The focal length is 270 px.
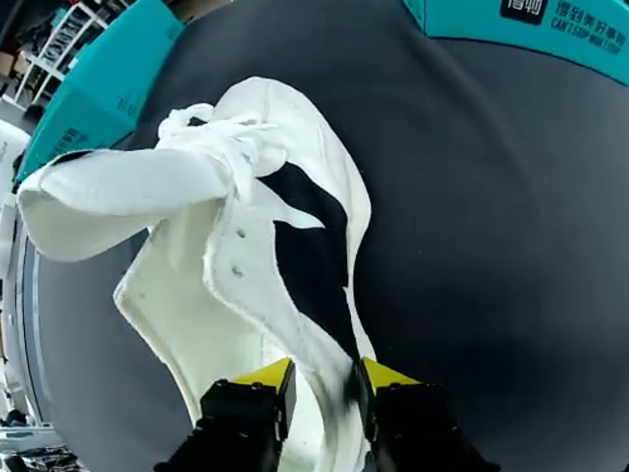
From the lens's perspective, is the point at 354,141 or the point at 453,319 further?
the point at 354,141

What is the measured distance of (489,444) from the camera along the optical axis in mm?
112

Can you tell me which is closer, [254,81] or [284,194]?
[284,194]

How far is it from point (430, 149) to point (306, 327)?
0.156 metres

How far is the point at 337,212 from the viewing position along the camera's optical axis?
0.142 m

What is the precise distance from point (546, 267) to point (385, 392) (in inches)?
6.02

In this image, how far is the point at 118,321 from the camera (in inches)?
9.22

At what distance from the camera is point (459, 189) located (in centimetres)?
16.3

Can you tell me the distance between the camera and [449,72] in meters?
0.187

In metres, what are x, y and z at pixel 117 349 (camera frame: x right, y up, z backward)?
(-0.238, -0.126, -0.229)

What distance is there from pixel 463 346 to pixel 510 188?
0.118 metres

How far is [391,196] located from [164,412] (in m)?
0.291

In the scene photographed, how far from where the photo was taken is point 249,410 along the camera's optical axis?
0.067 metres

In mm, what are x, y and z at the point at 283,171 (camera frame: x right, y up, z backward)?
(-16, 33, -132)

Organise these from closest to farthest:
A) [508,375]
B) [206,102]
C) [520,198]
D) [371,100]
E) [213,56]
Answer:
[508,375] < [520,198] < [371,100] < [206,102] < [213,56]

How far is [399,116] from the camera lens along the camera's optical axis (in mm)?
189

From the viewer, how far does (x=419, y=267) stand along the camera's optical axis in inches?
6.31

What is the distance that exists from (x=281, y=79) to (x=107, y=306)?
32.8 cm

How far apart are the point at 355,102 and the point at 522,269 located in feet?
0.603

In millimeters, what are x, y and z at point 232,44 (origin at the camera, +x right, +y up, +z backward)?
(-118, 272, -289)

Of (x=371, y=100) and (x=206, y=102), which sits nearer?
(x=371, y=100)

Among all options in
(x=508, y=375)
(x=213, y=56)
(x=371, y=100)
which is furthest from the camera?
(x=213, y=56)

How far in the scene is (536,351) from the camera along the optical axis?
121 mm
